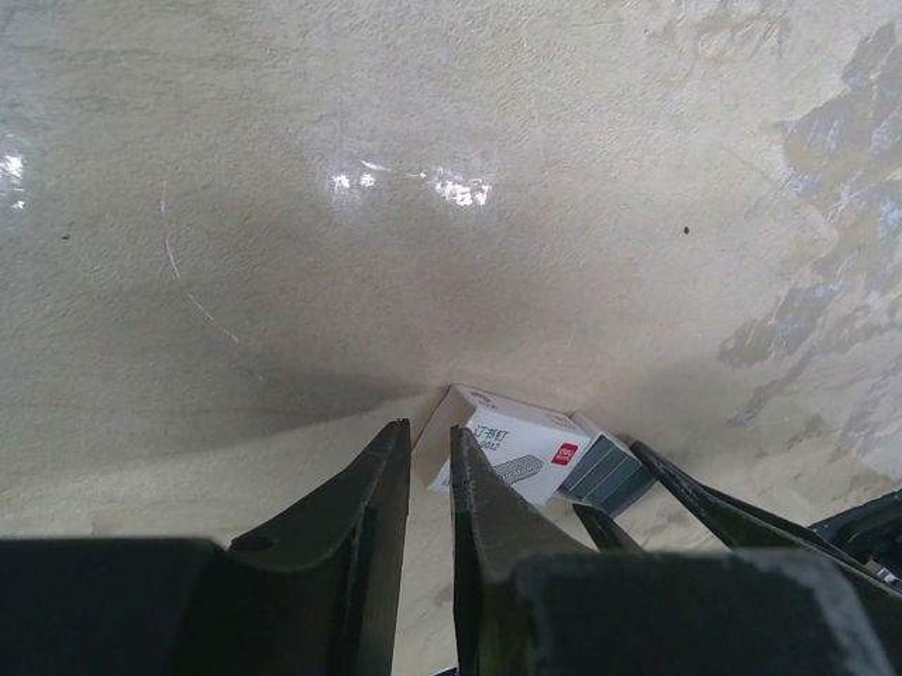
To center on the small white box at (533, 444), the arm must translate right.
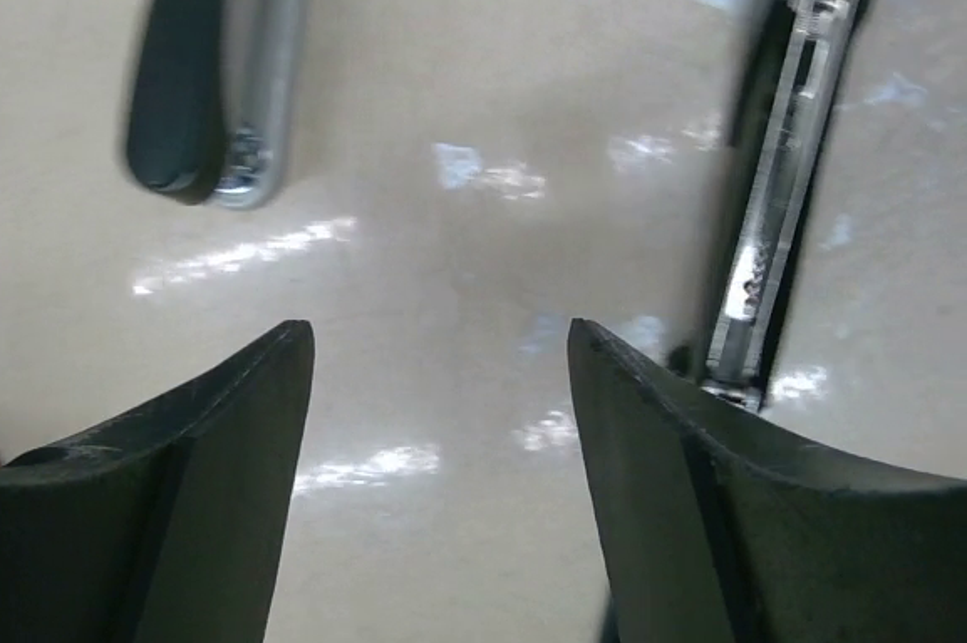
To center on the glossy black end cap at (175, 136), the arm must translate left.
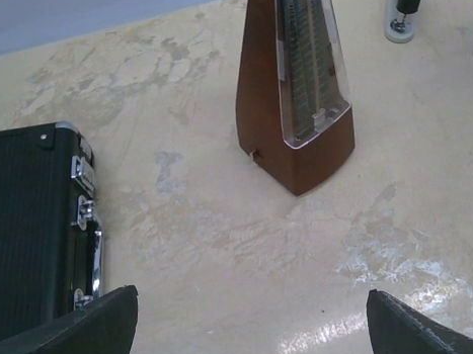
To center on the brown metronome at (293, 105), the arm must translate right.
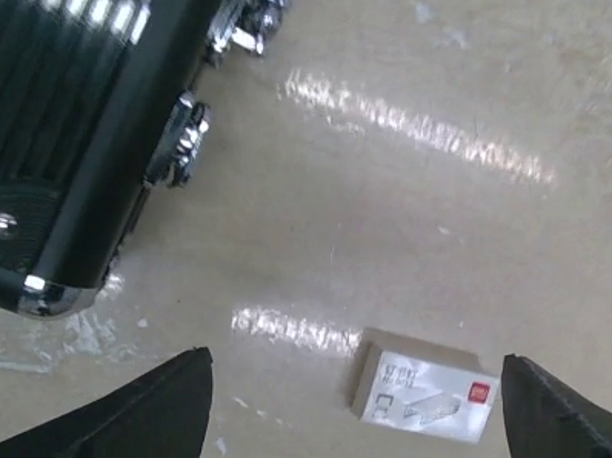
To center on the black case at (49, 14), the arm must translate left.
